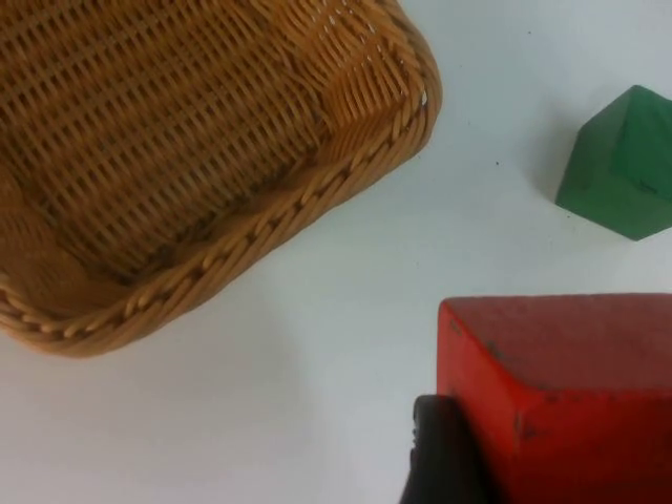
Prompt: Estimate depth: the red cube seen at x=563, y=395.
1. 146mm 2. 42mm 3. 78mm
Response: 3

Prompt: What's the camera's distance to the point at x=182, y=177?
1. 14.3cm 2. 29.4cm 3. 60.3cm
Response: 2

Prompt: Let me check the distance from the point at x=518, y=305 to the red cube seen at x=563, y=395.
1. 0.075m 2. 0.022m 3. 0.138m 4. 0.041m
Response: 4

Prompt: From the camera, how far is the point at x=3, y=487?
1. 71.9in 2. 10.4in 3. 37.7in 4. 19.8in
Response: 2

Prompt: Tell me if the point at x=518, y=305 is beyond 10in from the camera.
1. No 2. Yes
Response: 1

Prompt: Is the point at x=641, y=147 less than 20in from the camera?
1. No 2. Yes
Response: 2

